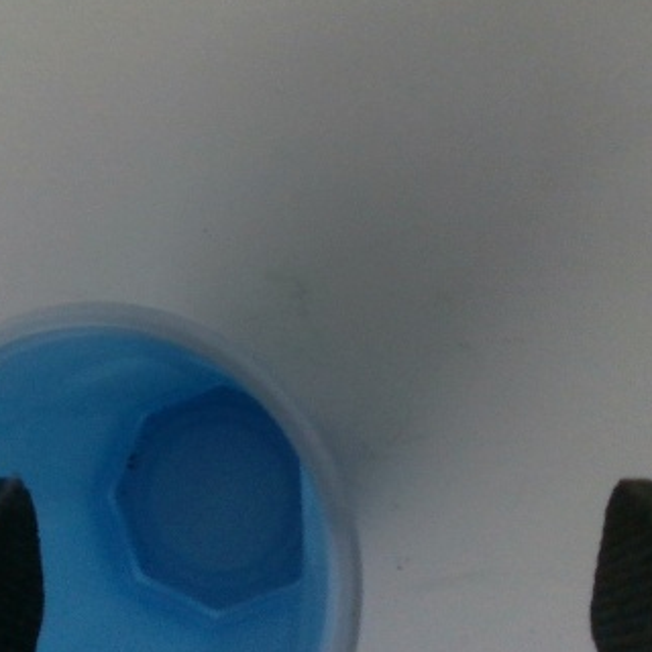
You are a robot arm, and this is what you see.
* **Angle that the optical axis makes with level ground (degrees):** 83
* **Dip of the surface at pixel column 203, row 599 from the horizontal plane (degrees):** 1
